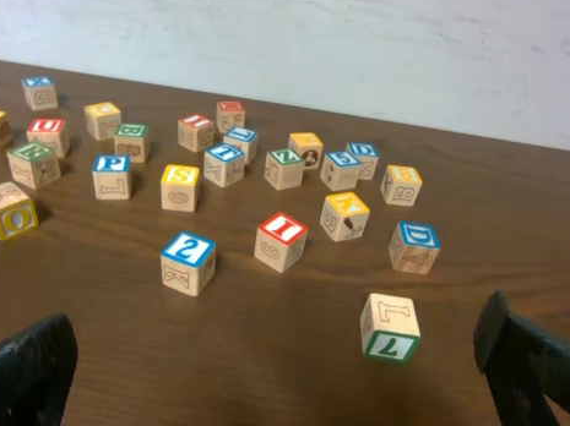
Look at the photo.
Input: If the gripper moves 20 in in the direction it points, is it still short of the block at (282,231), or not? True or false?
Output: False.
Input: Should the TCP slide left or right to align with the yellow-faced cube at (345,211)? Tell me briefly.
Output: Right, I think.
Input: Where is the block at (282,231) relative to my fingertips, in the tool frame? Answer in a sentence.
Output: Measured from the fingertips in the tool frame, the block at (282,231) lies 0.3 in to the right, 3.0 in down and 7.9 in forward.
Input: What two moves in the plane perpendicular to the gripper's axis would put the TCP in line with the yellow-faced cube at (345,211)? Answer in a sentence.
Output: To center the yellow-faced cube at (345,211) on the tool axis, the gripper moves 2.4 in to the right and 3.0 in down.
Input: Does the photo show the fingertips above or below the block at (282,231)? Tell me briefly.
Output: In the photo, the fingertips are below the block at (282,231).
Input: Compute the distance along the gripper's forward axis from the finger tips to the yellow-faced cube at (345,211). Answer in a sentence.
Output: The yellow-faced cube at (345,211) is 9.4 in ahead.
